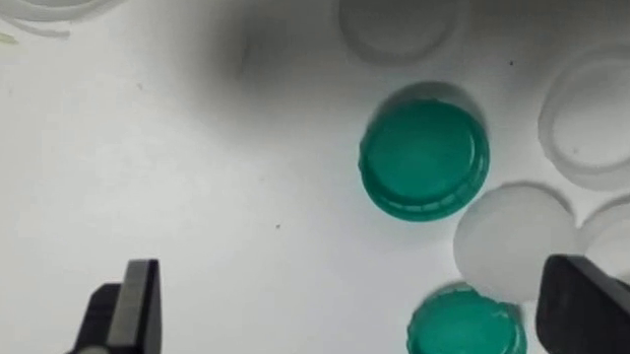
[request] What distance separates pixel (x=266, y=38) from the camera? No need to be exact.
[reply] about 9 inches
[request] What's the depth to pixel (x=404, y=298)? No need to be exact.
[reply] about 10 inches
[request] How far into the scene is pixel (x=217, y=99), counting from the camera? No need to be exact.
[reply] about 9 inches
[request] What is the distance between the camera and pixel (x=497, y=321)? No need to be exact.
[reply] about 10 inches
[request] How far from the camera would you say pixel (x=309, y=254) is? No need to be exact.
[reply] about 10 inches
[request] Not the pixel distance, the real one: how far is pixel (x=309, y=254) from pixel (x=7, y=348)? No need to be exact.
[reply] about 5 inches
